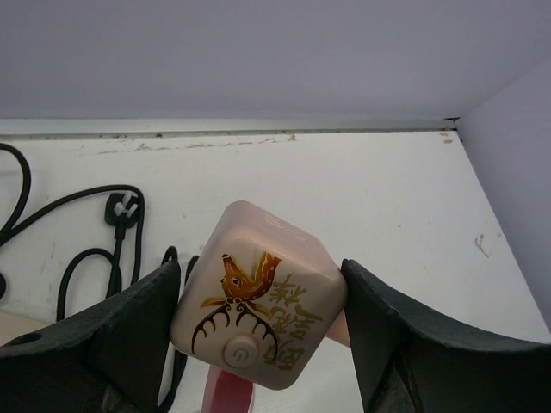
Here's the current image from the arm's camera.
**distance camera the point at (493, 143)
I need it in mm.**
755mm

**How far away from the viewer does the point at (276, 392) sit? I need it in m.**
0.397m

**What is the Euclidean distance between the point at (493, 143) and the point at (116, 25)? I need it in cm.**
77.6cm

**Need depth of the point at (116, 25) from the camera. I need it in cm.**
32.0cm

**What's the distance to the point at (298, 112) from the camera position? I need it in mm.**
566mm

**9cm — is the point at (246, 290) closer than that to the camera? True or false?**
False

